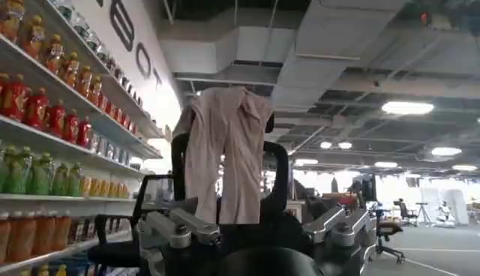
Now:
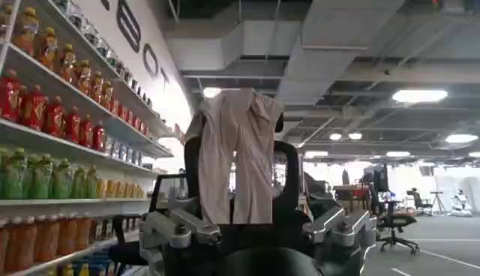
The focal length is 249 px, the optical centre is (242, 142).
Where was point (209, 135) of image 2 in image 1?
[198, 131]
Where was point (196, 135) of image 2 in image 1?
[184, 131]
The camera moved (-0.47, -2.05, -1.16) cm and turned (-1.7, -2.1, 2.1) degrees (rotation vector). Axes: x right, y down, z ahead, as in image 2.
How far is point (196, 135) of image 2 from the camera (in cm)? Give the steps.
Same point in image 1: (184, 131)
Lens distortion: small
With the camera's turn undone = (184, 131) rotated by (1.7, 2.1, -2.1) degrees = (193, 126)
Shift in y = 126 - 135 = -9 px, too small to triangulate
Depth ≈ 63.3 cm
